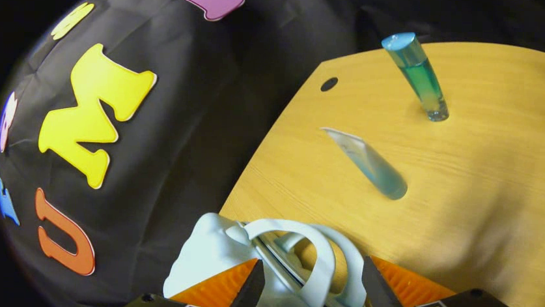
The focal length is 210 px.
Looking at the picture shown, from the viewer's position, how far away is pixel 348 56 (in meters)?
0.504

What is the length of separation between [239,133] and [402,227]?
0.456 m

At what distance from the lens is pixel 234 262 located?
15.4 centimetres

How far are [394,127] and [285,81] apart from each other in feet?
1.241

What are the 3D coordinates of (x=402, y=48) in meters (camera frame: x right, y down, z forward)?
(0.112, -0.118, 0.143)

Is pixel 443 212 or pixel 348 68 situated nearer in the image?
pixel 443 212

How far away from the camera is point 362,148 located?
0.478 ft

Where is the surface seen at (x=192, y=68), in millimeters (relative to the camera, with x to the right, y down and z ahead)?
(-208, -239, 451)

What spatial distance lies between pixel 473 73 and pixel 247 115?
0.519 m

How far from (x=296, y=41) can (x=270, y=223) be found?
57.7 centimetres

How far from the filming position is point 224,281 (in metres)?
0.104

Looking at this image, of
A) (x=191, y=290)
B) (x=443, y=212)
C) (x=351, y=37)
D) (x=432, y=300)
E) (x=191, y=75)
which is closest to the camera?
(x=432, y=300)

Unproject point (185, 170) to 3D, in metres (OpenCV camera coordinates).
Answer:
(-0.226, 0.043, 0.499)

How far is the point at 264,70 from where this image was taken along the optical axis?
1.739 feet

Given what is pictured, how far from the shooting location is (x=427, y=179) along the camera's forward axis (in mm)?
189

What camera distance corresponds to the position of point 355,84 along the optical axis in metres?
0.405

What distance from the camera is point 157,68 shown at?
412 millimetres

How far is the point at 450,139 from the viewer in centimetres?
18.8

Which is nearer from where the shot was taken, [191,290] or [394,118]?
[191,290]

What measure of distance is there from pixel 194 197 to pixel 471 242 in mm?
577

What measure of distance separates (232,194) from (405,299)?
52.4 centimetres

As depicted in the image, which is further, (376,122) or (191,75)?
(191,75)

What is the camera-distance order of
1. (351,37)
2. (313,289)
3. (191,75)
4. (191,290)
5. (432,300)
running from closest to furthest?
1. (432,300)
2. (191,290)
3. (313,289)
4. (191,75)
5. (351,37)
